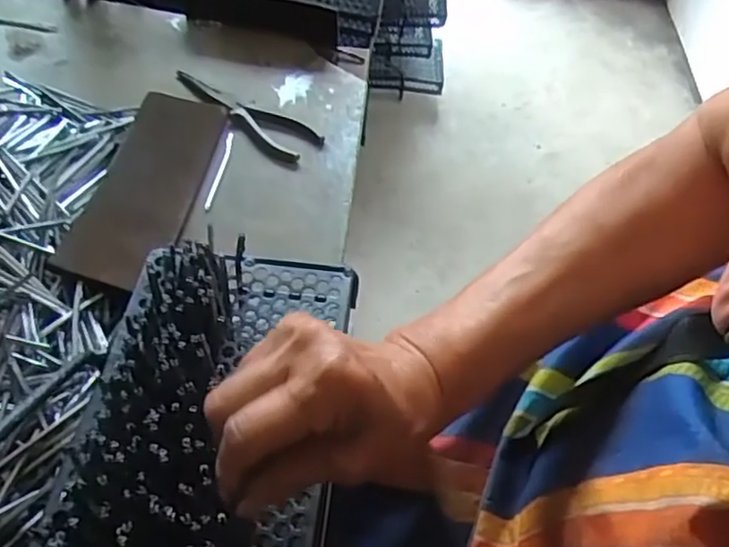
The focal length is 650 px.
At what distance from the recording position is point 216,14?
0.778 meters

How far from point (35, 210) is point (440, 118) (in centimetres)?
114.9

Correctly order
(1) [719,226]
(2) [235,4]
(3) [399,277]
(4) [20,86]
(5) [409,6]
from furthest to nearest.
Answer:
(5) [409,6], (3) [399,277], (2) [235,4], (4) [20,86], (1) [719,226]

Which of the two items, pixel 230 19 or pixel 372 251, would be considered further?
pixel 372 251

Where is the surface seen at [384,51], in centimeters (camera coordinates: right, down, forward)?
(4.5, -49.7, 145.0)

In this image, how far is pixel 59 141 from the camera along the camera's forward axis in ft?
2.016

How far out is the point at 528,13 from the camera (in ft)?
6.235

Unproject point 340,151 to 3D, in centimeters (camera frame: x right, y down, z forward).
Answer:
(-2.4, -12.6, 66.4)

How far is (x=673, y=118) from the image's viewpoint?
1547 mm

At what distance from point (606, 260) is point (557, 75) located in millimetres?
1468

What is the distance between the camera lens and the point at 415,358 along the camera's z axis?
0.319m

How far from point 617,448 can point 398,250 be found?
0.987 meters

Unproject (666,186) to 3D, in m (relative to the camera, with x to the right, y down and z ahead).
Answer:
(0.156, -0.045, 0.333)

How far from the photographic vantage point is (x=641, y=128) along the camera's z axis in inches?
59.67

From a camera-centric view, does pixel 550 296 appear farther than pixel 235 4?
No

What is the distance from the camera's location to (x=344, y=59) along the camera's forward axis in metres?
0.773

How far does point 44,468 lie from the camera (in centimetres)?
40.7

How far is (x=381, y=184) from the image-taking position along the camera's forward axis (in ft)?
4.538

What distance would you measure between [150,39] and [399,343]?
59.9cm

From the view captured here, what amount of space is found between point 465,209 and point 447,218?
50 millimetres

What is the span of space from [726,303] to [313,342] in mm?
168

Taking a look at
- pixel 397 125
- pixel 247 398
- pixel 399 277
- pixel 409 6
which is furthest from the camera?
pixel 397 125

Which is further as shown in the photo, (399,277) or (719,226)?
(399,277)
